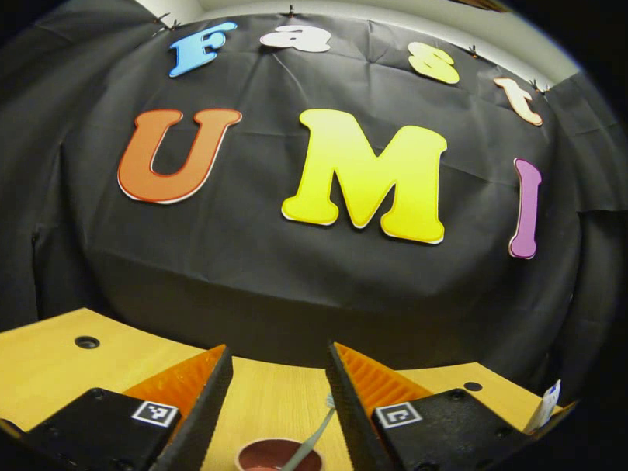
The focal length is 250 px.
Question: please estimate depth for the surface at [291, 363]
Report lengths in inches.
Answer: Its depth is about 15.8 inches.

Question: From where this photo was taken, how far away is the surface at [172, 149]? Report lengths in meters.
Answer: Somewhere near 0.454 meters.

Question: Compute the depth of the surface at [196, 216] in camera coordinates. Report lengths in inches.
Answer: It's 16.6 inches away.

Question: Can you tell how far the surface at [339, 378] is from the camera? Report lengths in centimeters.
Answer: I'd estimate 10.2 centimeters.

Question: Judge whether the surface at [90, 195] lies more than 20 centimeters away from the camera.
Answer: Yes

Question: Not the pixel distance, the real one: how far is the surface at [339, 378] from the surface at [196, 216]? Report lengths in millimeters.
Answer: Just about 414 millimeters.

